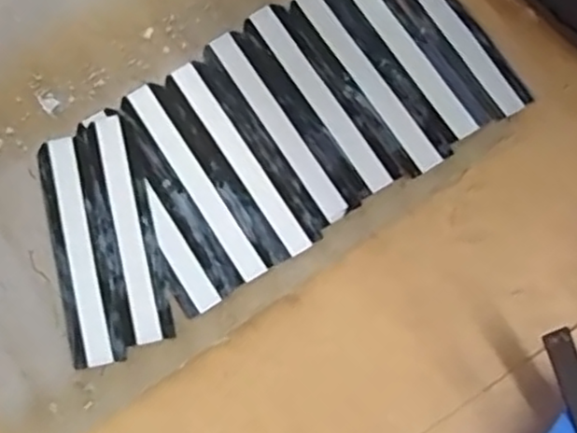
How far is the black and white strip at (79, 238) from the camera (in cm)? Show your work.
Edge pixels: (47, 142), (102, 365)
Real span ≈ 13.9 cm
Span in pixels = √((102 - 47)² + (365 - 142)²) = 230 px
Focal length ≈ 690 px
Depth = focal length · real span / span in pixels = 690 · 13.9 / 230 = 41.7 cm
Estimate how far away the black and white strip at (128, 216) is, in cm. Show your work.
Edge pixels: (105, 116), (150, 343)
Real span ≈ 14.2 cm
Span in pixels = √((150 - 105)² + (343 - 116)²) = 231 px
Depth = focal length · real span / span in pixels = 690 · 14.2 / 231 = 42.4 cm
